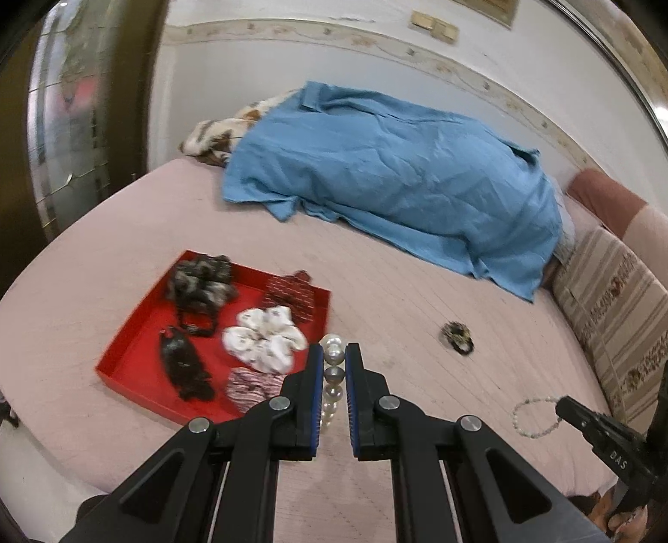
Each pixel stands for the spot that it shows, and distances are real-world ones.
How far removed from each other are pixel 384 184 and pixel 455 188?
184 mm

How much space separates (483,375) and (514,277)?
1.444 feet

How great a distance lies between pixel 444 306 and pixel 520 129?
2.739ft

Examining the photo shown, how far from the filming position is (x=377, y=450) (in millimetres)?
64

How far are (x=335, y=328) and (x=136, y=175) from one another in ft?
3.70

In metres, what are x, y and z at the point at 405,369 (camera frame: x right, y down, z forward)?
(0.103, 0.139, 0.349)

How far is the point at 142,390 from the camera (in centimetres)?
20.7

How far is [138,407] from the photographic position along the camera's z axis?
192mm

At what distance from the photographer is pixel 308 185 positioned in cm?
62.1

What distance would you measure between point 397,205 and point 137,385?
629 mm

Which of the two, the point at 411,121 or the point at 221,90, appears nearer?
the point at 411,121

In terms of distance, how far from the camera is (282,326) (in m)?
0.27

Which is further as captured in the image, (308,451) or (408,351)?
(408,351)

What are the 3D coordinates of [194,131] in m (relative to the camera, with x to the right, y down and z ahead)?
(-0.469, -0.480, 0.712)

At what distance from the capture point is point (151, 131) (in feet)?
2.71

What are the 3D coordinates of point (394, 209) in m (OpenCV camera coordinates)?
(0.151, -0.156, 0.634)

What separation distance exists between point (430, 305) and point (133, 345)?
495mm

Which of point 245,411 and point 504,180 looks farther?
point 504,180

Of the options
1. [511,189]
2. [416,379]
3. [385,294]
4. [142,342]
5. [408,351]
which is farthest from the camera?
[511,189]

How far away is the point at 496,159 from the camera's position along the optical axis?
24.09 inches

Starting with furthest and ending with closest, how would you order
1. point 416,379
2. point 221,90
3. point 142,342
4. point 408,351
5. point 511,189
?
1. point 221,90
2. point 511,189
3. point 408,351
4. point 416,379
5. point 142,342

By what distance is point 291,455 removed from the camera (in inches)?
2.57

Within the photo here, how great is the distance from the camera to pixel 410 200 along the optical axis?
0.62 metres
